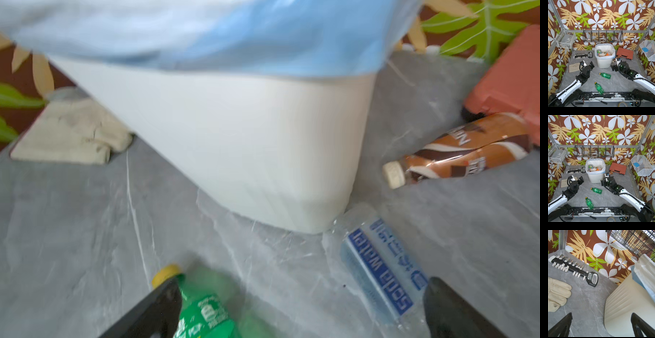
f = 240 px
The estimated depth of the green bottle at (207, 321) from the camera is 247mm.
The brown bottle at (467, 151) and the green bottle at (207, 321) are 324mm apart.
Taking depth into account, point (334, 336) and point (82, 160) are 476mm apart.
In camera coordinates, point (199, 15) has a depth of 65mm.
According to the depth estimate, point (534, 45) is 295mm from the camera.
